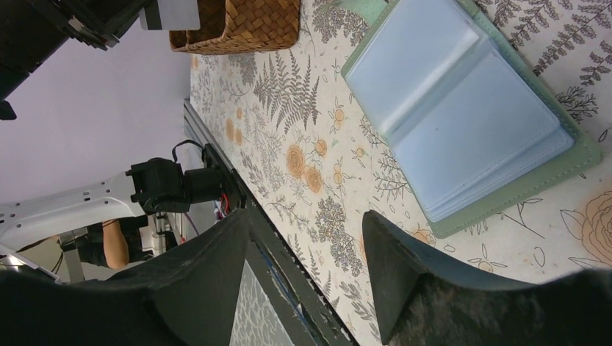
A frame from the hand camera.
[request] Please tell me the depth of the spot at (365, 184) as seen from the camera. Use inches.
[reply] Its depth is about 11.1in.
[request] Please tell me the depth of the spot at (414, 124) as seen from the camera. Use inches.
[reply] Its depth is about 8.5in.
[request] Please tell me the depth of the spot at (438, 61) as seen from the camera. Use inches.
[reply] Its depth is about 7.8in.
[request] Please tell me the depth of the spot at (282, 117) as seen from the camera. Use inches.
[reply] Its depth is about 15.3in.
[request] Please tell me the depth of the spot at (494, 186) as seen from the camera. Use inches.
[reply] Its depth is about 7.1in.
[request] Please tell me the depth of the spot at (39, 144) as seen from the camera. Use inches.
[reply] Its depth is about 26.6in.
